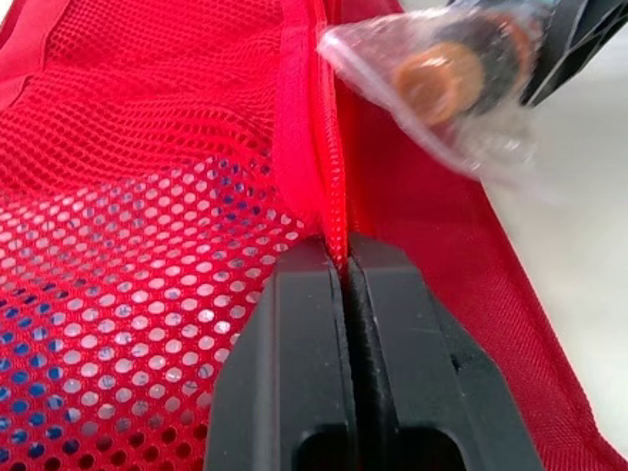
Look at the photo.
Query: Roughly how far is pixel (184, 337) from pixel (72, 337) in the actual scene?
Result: about 21 millimetres
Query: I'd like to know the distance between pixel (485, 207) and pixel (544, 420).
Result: about 57 millimetres
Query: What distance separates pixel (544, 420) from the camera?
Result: about 119 millimetres
